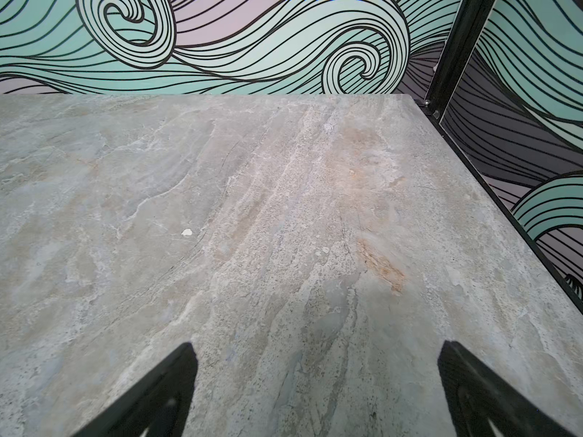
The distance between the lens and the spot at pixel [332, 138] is 322 millimetres.
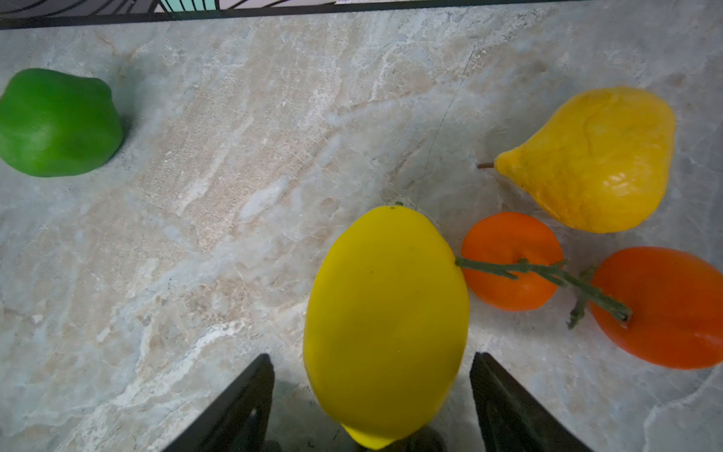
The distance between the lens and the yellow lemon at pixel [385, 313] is 88 millimetres.
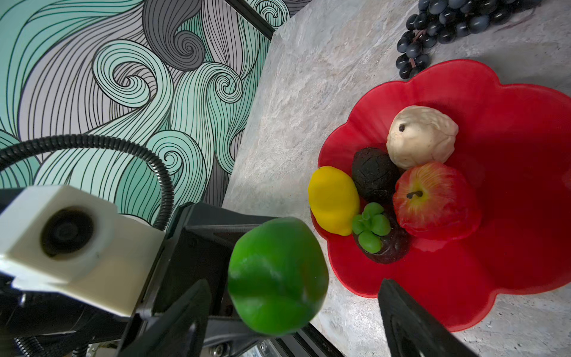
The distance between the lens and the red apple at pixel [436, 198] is 173 millimetres.
